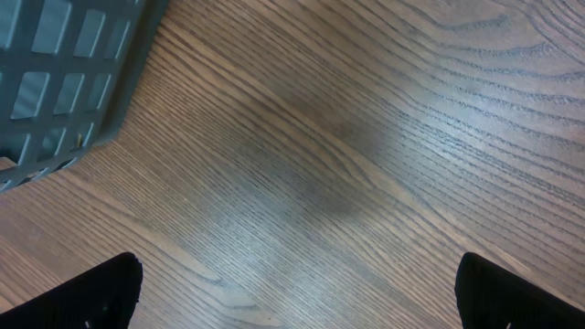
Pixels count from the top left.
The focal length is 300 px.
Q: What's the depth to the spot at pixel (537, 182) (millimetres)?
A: 206mm
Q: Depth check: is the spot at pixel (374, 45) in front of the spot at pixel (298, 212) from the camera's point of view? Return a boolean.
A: true
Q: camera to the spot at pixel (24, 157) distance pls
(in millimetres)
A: 166mm
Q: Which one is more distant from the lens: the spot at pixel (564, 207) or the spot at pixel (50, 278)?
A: the spot at pixel (50, 278)
